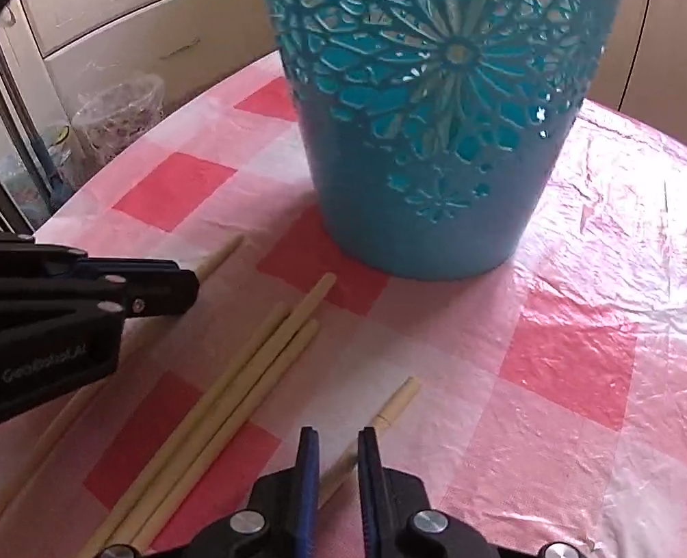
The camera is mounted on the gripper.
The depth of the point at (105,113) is 81.6 cm.
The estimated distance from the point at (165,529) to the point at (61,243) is 17.3 cm.
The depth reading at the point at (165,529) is 11.1 cm.
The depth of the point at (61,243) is 20.2 cm.
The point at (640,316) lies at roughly 15.6 cm from the camera.
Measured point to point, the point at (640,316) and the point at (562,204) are 7.5 cm apart.
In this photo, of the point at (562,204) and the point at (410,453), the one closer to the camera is the point at (410,453).
